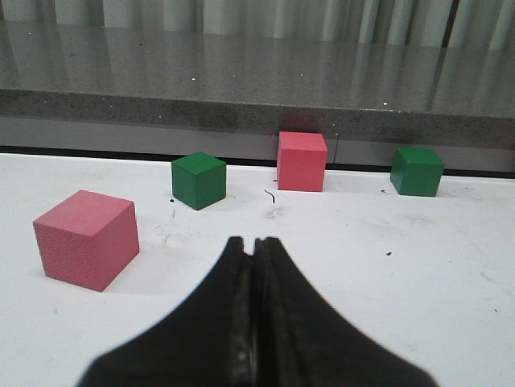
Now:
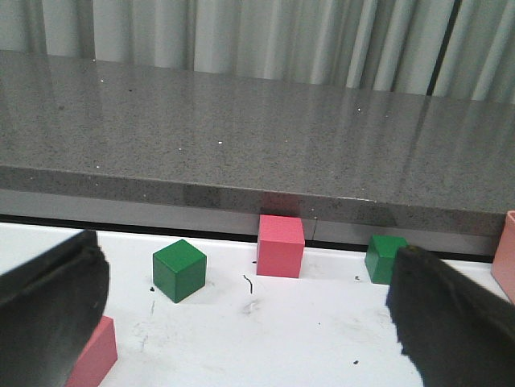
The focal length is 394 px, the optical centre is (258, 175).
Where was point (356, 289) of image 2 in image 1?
[383, 199]
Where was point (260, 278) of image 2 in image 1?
[282, 192]
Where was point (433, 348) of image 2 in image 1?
on the gripper
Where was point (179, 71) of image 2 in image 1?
[188, 33]
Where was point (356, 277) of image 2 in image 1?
[382, 191]
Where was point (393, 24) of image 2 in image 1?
out of view
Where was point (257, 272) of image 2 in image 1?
[279, 187]
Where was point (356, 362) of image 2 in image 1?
[388, 253]
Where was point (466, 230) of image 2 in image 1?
[496, 140]
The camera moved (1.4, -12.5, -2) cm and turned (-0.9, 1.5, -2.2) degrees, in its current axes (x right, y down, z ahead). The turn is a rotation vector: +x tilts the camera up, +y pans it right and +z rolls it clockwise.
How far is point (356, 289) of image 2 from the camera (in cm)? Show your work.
Same point in image 1: (383, 199)
Lens distortion: small
Without the rotation = (383, 199) rotated by (0.9, -1.5, 2.2) degrees = (371, 197)
Disparity in y = 197 − 289 = -92 px
Pixels from centre = 197 − 175 = 22 px
Depth = (focal length × move down − pixels from centre × move ahead) ÷ disparity = (394 × (-12.5) − 22 × (-2)) ÷ (-92) = (-4925 − (-44)) ÷ (-92) = -4881 ÷ (-92) = 53.1 cm
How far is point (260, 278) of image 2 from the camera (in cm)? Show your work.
Same point in image 1: (282, 192)
Lens distortion: small
Without the rotation = (282, 192) rotated by (0.9, -1.5, 2.2) degrees = (271, 186)
Disparity in y = 186 − 278 = -92 px
Pixels from centre = 186 − 175 = 11 px
Depth = (focal length × move down − pixels from centre × move ahead) ÷ disparity = (394 × (-12.5) − 11 × (-2)) ÷ (-92) = (-4925 − (-22)) ÷ (-92) = -4903 ÷ (-92) = 53.3 cm
